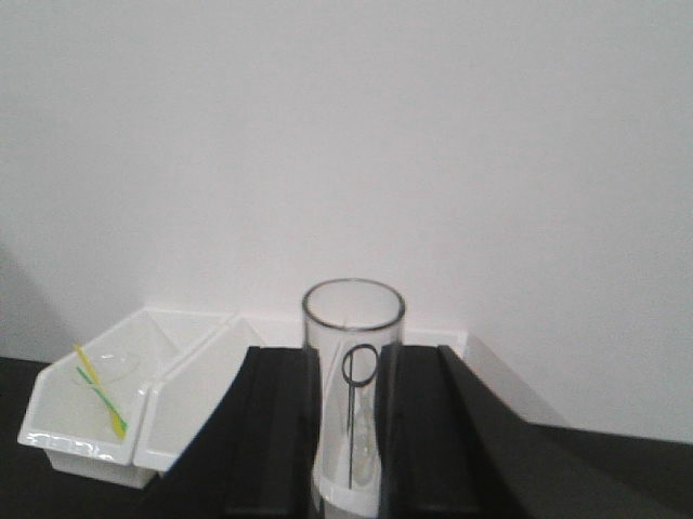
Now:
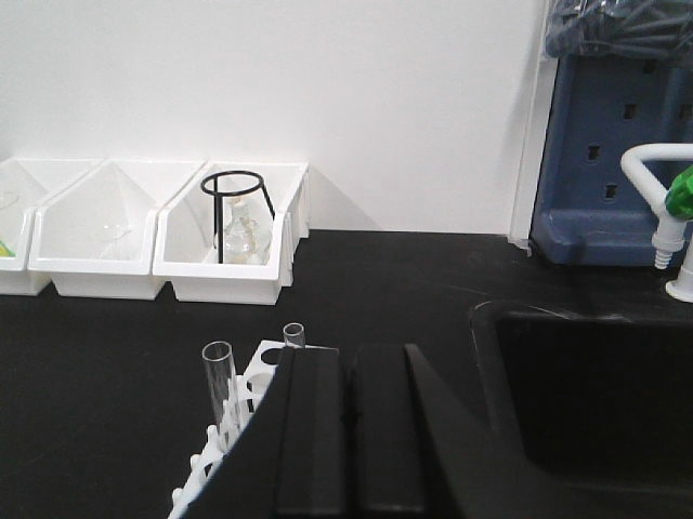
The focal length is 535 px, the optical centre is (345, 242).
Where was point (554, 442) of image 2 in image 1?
out of view
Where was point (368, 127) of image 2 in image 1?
[553, 291]
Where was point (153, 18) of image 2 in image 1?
[297, 168]
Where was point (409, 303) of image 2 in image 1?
out of view
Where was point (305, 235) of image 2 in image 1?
hidden
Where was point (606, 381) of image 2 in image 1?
out of view
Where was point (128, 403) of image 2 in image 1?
out of view
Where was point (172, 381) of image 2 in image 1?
out of view
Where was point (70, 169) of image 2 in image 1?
[199, 324]
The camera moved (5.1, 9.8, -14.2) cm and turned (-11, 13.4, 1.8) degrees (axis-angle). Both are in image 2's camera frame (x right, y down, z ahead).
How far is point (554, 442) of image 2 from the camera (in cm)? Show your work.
Match in image 1: out of view, so can't triangulate
Estimated depth ≈ 72.0 cm
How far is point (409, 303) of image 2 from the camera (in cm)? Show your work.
Match in image 1: out of view, so can't triangulate
Estimated depth ≈ 67.4 cm
